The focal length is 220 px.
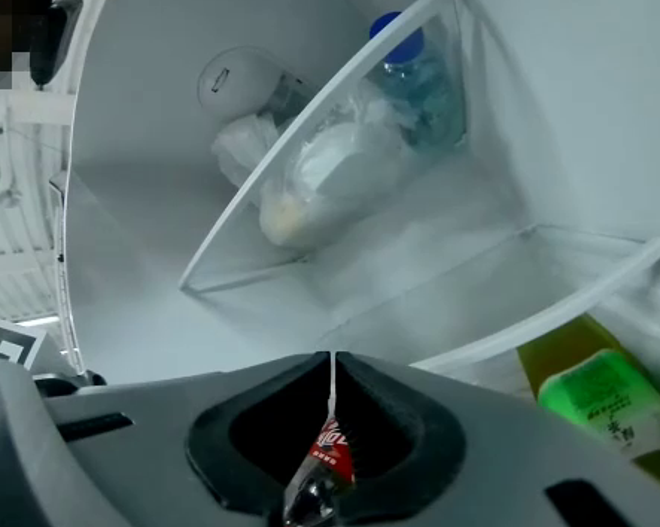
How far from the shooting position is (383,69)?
152mm

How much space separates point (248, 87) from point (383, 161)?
0.22m

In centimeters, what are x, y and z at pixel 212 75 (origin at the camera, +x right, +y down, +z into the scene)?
(-15.6, -23.9, 21.4)

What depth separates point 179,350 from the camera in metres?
0.25

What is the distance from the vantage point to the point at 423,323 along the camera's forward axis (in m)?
0.38

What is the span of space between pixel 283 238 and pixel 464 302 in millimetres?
307

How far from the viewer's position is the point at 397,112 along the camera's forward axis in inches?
6.94

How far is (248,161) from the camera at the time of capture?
290mm

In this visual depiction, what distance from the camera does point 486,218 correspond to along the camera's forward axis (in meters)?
0.30

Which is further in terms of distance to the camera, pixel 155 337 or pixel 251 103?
pixel 251 103

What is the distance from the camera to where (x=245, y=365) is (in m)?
0.31

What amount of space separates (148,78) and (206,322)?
329 mm

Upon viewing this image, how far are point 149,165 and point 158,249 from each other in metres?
0.14

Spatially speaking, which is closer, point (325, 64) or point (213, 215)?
point (325, 64)

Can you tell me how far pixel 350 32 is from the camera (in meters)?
0.23

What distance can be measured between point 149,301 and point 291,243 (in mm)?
222

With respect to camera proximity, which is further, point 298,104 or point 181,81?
point 298,104

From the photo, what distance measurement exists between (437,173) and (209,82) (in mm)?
367

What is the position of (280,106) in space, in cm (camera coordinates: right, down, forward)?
(-7.9, -24.5, 30.0)

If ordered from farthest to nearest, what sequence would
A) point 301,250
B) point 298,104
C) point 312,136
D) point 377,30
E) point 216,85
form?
point 301,250, point 298,104, point 216,85, point 312,136, point 377,30

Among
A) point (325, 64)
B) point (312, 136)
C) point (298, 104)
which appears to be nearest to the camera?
point (312, 136)

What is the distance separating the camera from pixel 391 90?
16.3 centimetres

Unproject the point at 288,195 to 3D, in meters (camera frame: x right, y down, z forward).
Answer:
(-0.056, -0.089, 0.286)
